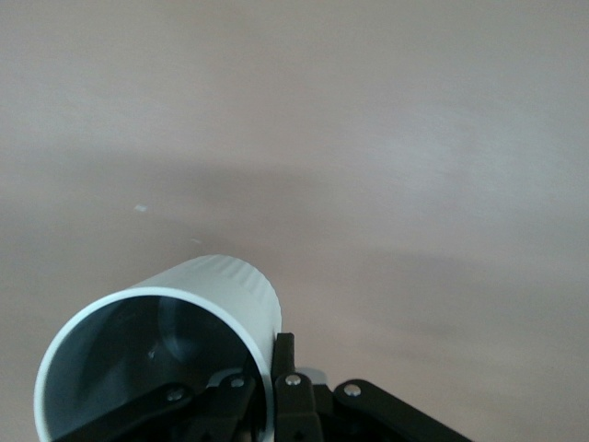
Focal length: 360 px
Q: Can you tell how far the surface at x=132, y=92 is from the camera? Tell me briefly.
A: About 35.3cm from the camera.
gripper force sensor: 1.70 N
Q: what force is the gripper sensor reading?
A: the gripper force sensor reads 1.70 N.
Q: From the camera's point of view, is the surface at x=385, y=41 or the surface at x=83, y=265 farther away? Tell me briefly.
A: The more distant is the surface at x=83, y=265.
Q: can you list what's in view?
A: a white cylindrical container, a black gripper, a plain pale surface
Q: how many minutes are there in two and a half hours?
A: 150 minutes
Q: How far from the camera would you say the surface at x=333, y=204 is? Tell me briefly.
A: Close to 35.3cm.
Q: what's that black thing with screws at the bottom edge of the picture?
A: the robot's gripper
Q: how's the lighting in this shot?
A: dim and soft, with faint shadows
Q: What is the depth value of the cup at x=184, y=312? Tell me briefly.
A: About 20.4cm.
